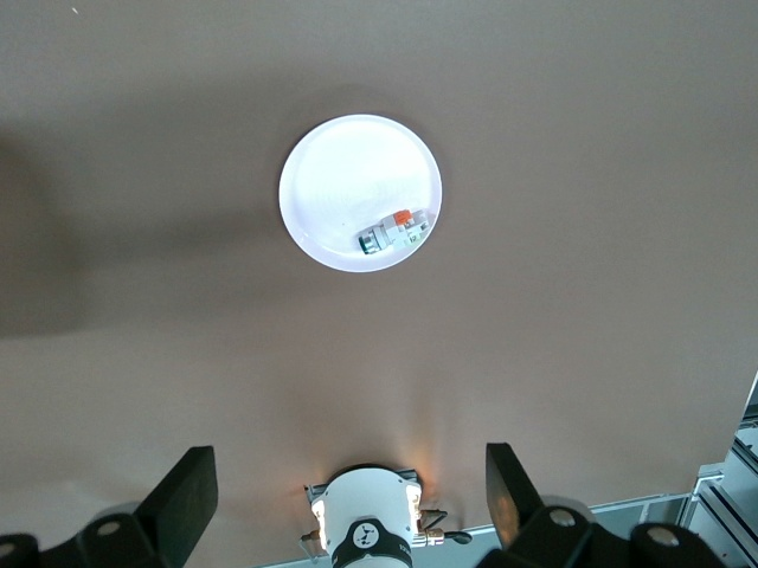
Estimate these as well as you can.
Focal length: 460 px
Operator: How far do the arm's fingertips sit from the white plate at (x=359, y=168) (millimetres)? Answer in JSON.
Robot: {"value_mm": 402}
